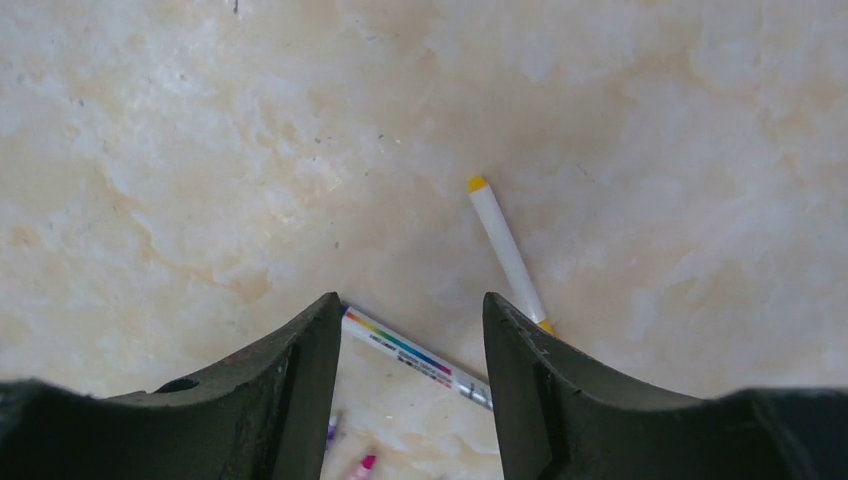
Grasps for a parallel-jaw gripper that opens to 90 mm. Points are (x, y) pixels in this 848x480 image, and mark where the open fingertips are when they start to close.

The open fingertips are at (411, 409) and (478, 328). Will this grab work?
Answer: Yes

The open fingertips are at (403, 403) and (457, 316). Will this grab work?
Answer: Yes

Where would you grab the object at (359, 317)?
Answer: [[401, 380], [434, 328]]

